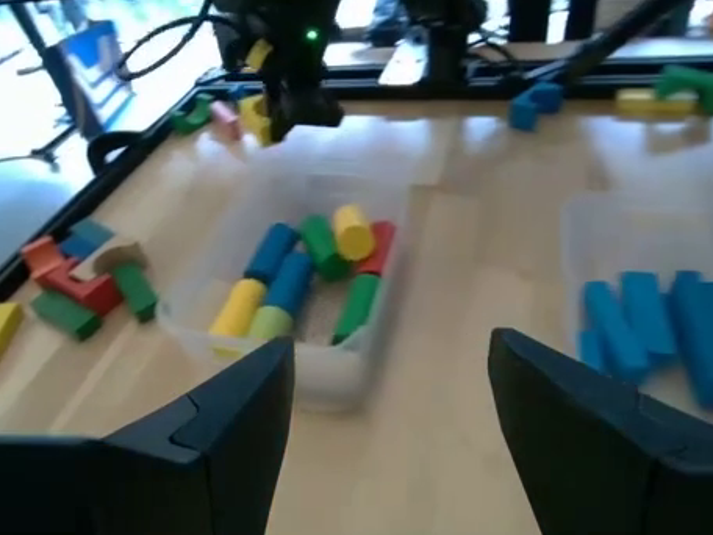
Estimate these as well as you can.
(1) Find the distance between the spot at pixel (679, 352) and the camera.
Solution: Somewhere near 13.6 in.
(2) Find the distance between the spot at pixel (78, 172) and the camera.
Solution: Somewhere near 99.0 in.
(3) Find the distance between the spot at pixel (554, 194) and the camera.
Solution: Somewhere near 19.4 in.
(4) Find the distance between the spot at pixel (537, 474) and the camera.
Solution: Somewhere near 3.4 in.
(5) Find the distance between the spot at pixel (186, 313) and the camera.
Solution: Somewhere near 17.1 in.
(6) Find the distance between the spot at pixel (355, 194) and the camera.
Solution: Somewhere near 20.6 in.
